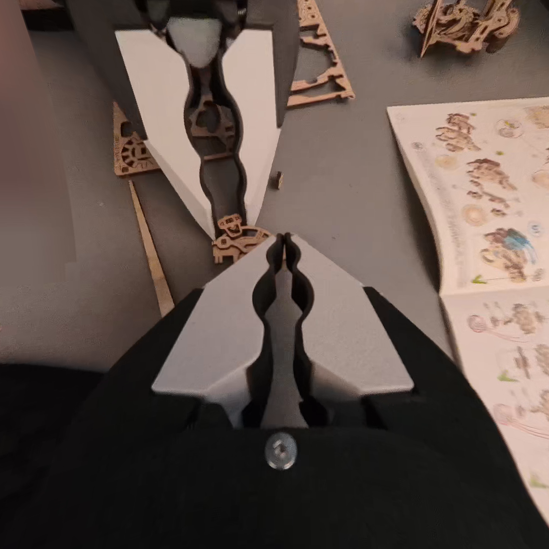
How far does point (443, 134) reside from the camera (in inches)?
7.49

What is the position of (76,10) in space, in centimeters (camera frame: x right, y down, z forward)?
(-7.6, -10.2, 10.3)

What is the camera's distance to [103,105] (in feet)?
0.69

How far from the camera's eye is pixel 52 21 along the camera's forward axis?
0.763 feet

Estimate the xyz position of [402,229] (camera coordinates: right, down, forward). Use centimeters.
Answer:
(8.6, -3.0, 17.6)

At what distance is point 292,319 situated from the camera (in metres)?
0.16

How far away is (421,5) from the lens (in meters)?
0.24

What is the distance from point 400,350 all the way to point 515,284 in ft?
0.47

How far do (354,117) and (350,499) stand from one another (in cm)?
22.9

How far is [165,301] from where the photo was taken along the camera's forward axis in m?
0.17

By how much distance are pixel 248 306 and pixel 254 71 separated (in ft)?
0.37

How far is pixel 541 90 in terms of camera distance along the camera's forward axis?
8.07 inches

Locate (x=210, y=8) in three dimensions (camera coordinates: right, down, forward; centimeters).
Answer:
(-2.8, -11.7, 11.5)

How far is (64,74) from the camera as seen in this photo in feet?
0.73

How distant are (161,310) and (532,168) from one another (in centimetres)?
25.8

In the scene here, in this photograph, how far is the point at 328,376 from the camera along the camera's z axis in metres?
0.07

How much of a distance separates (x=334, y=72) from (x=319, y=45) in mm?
38

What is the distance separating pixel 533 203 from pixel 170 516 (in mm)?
230
